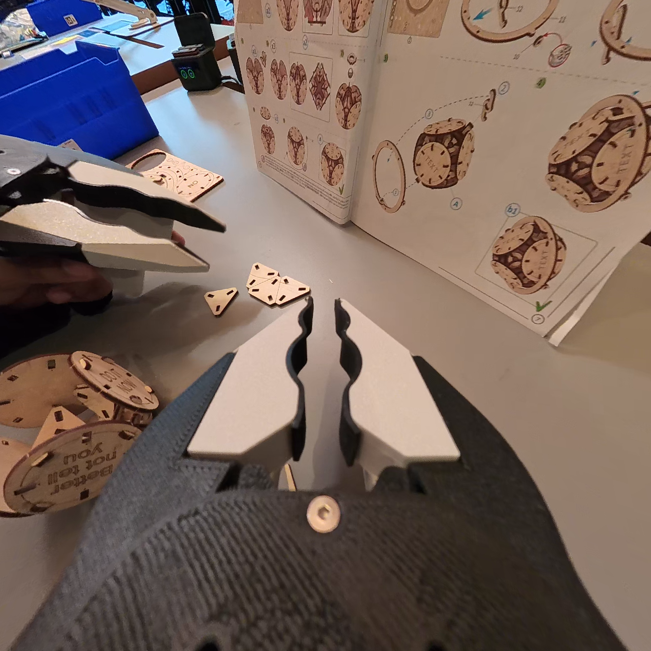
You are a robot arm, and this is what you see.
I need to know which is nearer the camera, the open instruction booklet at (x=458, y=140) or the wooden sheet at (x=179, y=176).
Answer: the open instruction booklet
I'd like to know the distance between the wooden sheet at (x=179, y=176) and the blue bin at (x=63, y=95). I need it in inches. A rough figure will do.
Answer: roughly 7 in
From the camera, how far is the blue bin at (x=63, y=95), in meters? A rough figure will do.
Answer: roughly 0.35 m
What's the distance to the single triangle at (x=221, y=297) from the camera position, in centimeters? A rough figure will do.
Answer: roughly 23 cm
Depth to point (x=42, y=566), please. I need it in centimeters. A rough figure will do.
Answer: roughly 15 cm
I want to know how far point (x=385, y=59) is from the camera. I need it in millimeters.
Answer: roughly 173 mm
